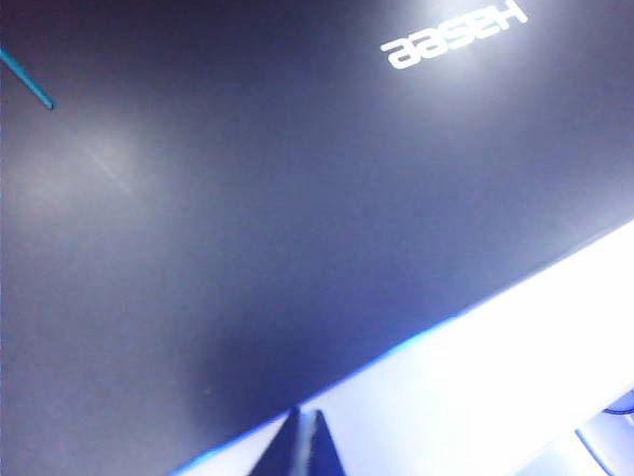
Relative to the jaws, the side-to-side position of the lid near (x=271, y=174) is 1.4 cm to the left.
Counting only the direction the gripper points, the lid near (x=271, y=174) is ahead of the jaw tips by 5.6 cm.
